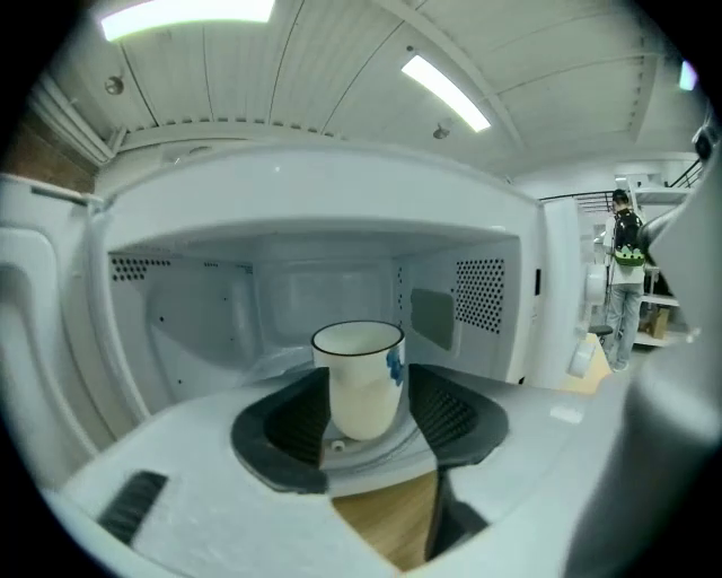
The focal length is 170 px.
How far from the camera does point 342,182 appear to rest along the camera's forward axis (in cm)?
6.0

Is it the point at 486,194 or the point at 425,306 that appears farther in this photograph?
the point at 425,306

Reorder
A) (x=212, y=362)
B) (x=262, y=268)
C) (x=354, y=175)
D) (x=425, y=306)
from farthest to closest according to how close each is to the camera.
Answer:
(x=262, y=268) → (x=425, y=306) → (x=212, y=362) → (x=354, y=175)

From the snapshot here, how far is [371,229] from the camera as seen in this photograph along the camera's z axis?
0.269ft

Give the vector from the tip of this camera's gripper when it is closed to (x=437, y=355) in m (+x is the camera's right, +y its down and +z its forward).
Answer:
(0.092, 0.041, 0.106)

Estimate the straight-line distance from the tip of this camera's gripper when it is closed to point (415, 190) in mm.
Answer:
106

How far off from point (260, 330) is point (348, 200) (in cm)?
33.1

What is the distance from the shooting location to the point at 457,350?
0.176m

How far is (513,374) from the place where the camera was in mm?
109

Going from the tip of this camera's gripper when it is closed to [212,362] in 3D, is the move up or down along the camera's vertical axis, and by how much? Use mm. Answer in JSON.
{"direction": "down", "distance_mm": 39}

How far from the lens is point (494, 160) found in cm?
208.5

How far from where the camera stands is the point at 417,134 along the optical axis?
1860 millimetres

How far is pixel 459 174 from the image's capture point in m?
0.072

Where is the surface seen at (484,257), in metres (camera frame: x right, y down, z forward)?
(0.108, -0.026, 0.134)

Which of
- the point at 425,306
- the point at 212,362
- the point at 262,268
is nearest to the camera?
the point at 212,362

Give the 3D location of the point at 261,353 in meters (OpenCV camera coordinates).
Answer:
(-0.193, 0.125, 0.278)

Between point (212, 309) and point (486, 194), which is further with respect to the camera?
point (212, 309)

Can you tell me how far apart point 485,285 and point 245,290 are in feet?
1.140

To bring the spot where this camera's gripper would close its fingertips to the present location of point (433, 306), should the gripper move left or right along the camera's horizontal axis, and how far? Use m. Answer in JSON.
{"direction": "right", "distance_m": 0.086}

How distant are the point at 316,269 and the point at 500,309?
29.6cm

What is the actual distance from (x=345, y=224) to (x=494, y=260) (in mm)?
129

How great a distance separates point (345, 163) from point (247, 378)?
276 mm

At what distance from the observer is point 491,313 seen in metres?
0.132

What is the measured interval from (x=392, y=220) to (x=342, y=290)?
0.277 meters

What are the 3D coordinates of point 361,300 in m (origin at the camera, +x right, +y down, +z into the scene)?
(-0.006, 0.029, 0.351)

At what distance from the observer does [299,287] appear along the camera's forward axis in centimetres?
32.2
